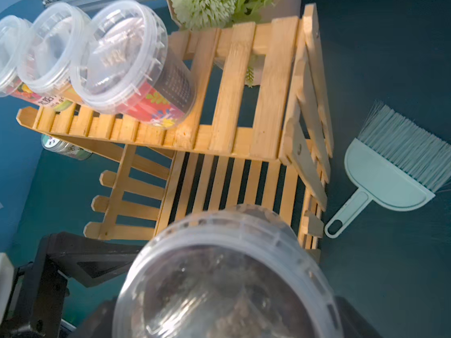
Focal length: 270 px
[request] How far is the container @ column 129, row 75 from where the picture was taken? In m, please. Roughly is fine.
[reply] 0.16 meters
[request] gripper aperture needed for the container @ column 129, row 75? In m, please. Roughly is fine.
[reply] 0.06 meters
